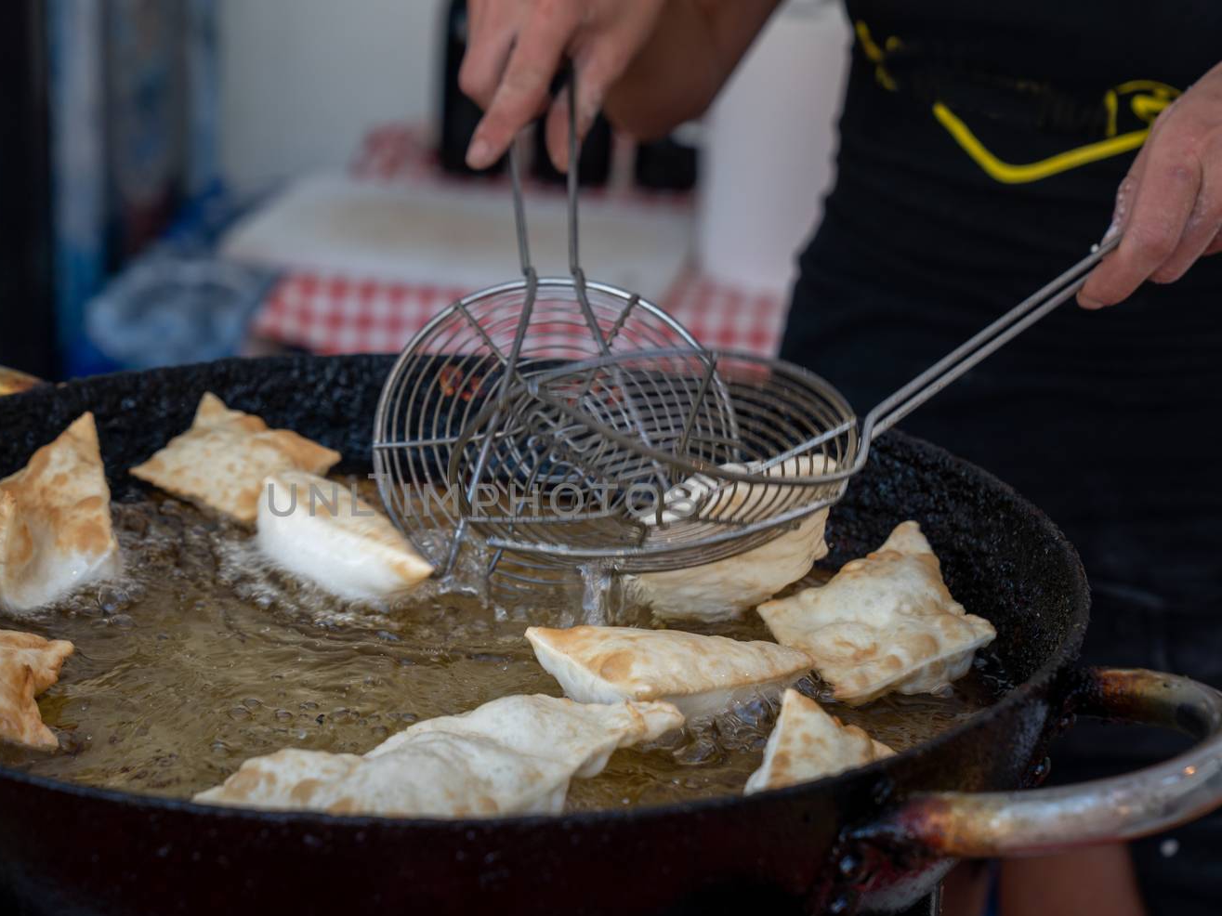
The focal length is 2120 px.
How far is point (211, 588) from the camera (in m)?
1.010
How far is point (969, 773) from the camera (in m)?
0.807
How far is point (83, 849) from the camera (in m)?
0.749
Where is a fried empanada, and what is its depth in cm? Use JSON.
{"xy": [453, 763], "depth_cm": 81.6}
